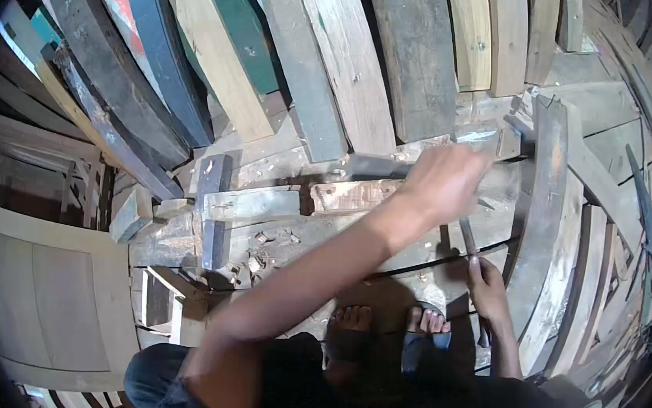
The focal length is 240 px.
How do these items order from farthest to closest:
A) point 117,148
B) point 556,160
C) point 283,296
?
point 117,148 → point 556,160 → point 283,296

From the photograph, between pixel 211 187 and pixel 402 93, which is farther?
pixel 211 187

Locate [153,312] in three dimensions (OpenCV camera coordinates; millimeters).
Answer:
(-577, 373, 600)

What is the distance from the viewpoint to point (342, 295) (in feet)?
1.79

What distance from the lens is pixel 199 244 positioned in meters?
0.71

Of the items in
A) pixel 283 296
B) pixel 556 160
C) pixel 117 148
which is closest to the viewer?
pixel 283 296

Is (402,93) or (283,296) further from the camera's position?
(402,93)

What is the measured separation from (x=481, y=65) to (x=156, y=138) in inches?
36.96

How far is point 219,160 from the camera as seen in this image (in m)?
0.66

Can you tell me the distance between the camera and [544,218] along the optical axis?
38.4 cm

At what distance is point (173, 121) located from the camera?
2.000ft

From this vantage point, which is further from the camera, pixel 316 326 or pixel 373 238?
pixel 316 326

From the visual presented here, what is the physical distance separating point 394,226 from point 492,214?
15.79 inches

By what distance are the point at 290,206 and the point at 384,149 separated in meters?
0.24

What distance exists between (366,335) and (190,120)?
76.4 centimetres

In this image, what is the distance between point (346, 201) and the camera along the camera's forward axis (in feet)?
1.60

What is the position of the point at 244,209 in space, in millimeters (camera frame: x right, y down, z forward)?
(-193, 15, 552)

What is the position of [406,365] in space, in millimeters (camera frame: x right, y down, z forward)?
(160, 330, 393)

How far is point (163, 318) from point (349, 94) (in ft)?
2.99

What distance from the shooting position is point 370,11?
14.58 inches

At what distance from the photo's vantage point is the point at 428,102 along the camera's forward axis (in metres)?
0.44

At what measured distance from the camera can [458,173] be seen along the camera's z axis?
0.23m

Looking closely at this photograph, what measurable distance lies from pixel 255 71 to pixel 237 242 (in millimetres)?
507
